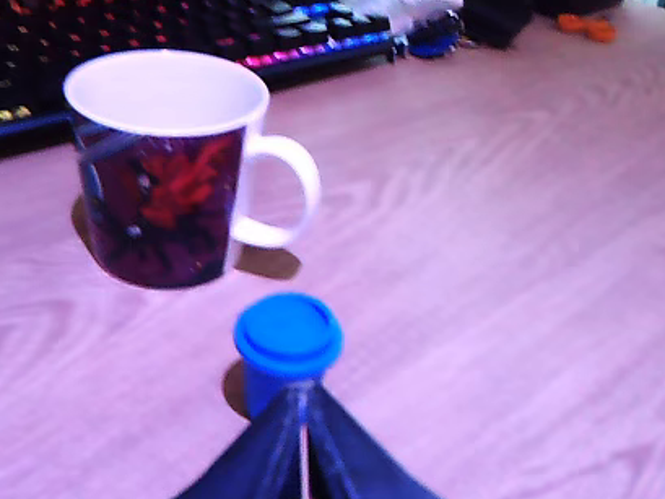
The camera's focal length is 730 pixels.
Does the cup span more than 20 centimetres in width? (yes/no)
no
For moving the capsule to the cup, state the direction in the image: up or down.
up
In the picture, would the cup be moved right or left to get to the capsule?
right
